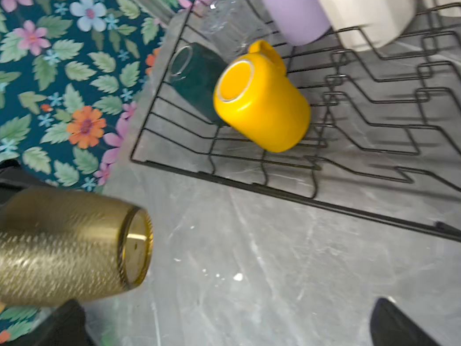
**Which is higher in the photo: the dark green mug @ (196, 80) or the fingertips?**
The dark green mug @ (196, 80) is higher in the photo.

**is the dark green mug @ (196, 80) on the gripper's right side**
no

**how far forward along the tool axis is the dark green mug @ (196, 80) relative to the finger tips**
The dark green mug @ (196, 80): 12.8 inches.

